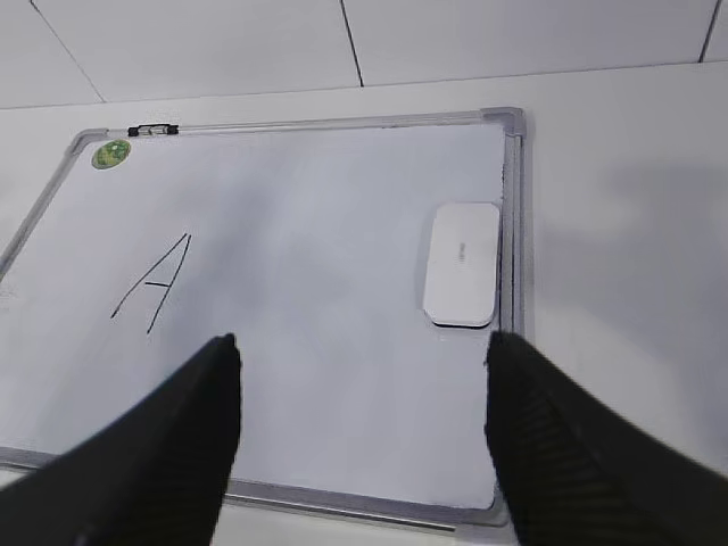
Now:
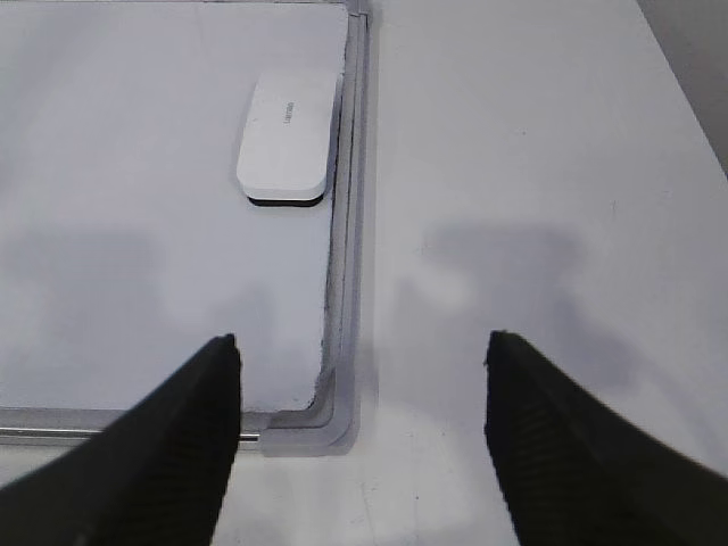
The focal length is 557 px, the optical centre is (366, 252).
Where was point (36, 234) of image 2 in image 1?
[284, 347]
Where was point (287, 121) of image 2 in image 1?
[460, 260]
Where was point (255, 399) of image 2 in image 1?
[448, 496]
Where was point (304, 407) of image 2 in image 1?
[486, 507]
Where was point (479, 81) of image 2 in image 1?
[627, 199]
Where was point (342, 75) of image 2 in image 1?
[502, 199]
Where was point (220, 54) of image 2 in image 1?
[400, 181]
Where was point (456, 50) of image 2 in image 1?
[605, 167]
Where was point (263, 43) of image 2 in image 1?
[434, 169]
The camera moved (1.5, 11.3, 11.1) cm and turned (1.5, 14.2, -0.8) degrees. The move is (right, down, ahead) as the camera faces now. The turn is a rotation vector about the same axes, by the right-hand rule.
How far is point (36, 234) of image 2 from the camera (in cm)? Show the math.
Match in image 1: (284, 347)
Lens distortion: small
Without the rotation = (284, 347) rotated by (-1.5, -14.2, 0.8) degrees = (132, 367)
Shift in y = 367 - 234 = 133 px
Pixels from centre = 367 - 252 = 115 px
Depth = (focal length * move down - pixels from centre * move ahead) / shift = (557 * 11.3 - 115 * 11.1) / 133 = (6294.1 - 1276.5) / 133 = 5017.6 / 133 = 37.7 cm
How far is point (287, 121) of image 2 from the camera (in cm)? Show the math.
Match in image 1: (460, 260)
Lens distortion: small
Without the rotation = (460, 260) rotated by (-1.5, -14.2, 0.8) degrees = (321, 275)
Shift in y = 275 - 121 = 154 px
Pixels from centre = 275 - 252 = 23 px
Depth = (focal length * move down - pixels from centre * move ahead) / shift = (557 * 11.3 - 23 * 11.1) / 154 = (6294.1 - 255.3) / 154 = 6038.8 / 154 = 39.2 cm
